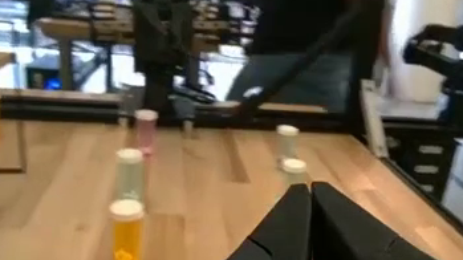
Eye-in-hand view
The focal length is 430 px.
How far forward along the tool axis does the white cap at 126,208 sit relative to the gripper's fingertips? 21.5 cm.
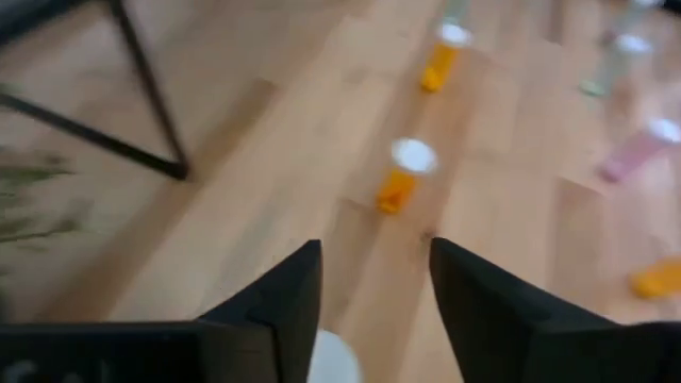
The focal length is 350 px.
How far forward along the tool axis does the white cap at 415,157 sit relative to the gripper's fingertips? 12.2 cm.
